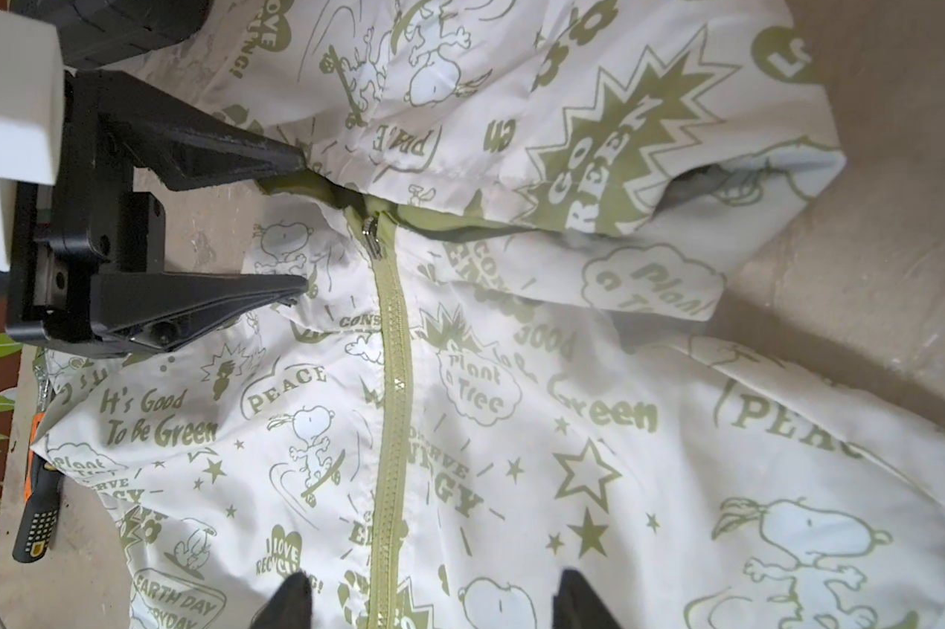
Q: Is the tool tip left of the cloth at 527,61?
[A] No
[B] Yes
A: [B] Yes
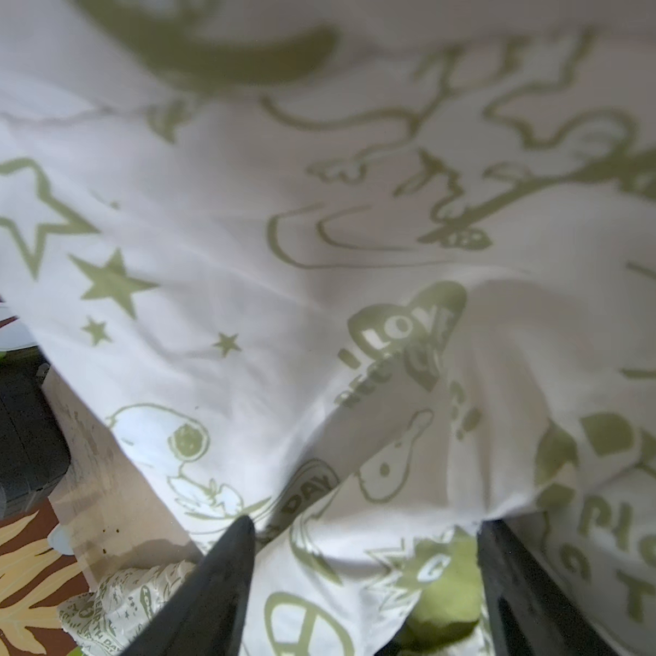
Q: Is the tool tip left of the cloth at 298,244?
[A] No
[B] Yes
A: [A] No
